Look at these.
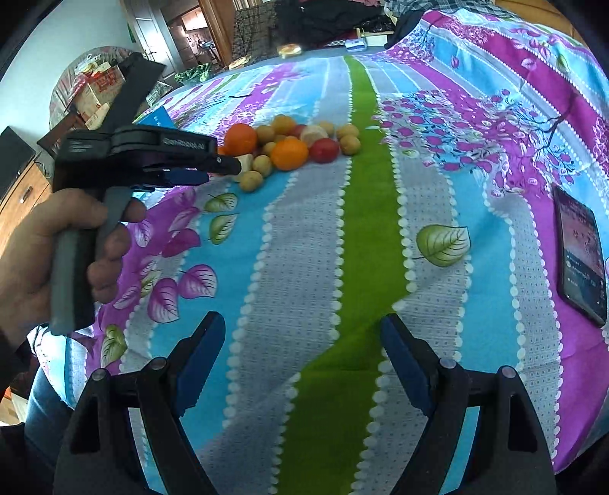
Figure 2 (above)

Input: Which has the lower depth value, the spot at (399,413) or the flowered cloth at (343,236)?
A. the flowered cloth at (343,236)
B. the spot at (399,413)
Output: B
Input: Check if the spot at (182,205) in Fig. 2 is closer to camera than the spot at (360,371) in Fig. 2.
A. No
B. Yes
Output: A
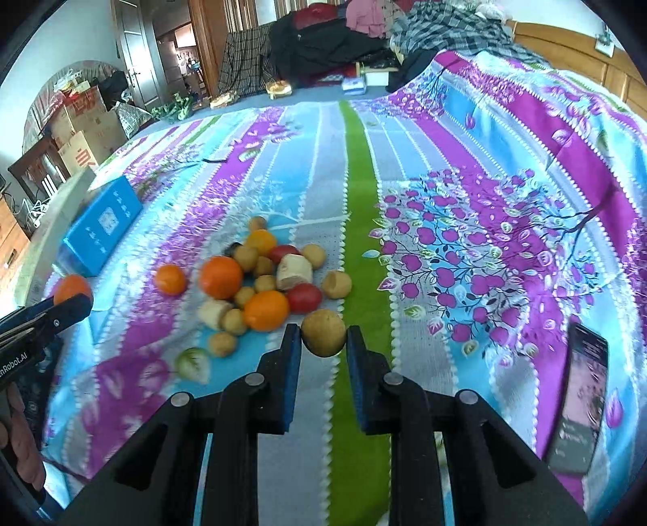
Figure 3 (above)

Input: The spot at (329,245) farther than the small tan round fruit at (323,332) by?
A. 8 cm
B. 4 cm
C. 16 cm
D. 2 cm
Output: C
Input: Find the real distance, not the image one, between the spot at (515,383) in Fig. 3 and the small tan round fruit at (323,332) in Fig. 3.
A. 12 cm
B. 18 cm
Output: B
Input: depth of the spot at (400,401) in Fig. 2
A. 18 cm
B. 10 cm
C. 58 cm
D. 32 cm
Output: B
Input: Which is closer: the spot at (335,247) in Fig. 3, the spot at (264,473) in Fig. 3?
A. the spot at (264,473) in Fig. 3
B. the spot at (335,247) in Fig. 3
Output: A
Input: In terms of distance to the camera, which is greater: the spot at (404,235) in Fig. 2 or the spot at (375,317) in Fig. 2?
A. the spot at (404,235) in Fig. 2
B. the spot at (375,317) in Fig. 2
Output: A
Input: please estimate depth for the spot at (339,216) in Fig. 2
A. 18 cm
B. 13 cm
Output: A
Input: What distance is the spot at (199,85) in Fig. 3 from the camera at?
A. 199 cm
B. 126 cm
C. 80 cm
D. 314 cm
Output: D
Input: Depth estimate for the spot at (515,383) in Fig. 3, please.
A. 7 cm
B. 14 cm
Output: B
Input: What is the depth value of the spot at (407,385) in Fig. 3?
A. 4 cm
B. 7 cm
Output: B
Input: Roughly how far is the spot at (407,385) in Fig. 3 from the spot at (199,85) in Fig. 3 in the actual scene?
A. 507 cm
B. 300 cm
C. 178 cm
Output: A
